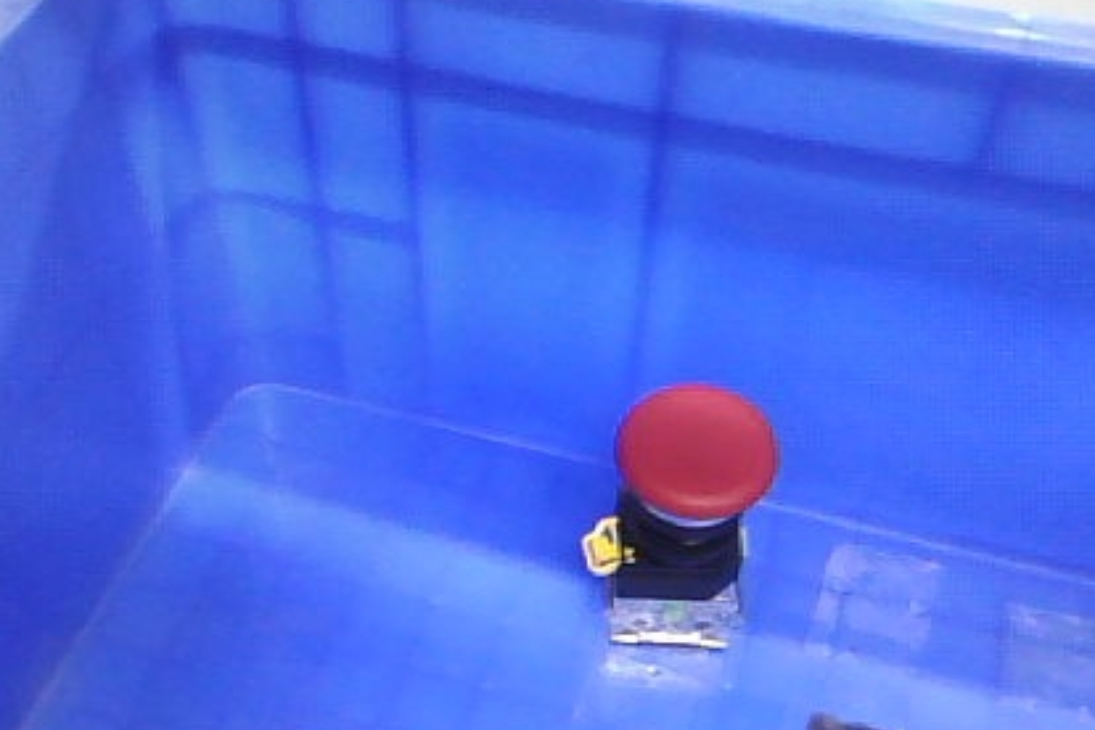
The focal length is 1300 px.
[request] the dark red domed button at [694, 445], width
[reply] Approx. 3.7 cm
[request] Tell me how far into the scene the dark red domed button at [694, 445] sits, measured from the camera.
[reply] Approx. 31.0 cm
